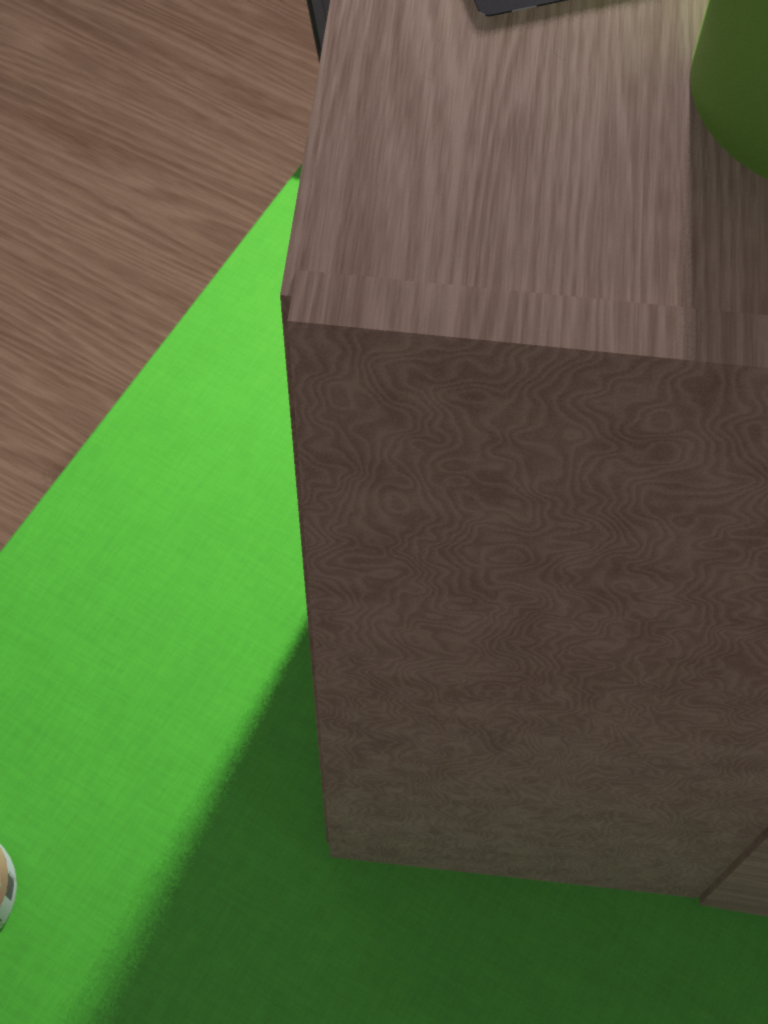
In camera coordinates, the spot at (655, 109) has a depth of 44.4 centimetres.
The distance from the camera to the spot at (438, 855) comes out to 93.4 centimetres.
The depth of the spot at (324, 725) is 72.2 centimetres.
In this photo, of the spot at (586, 839) and the spot at (313, 740), the one closer to the camera is the spot at (586, 839).
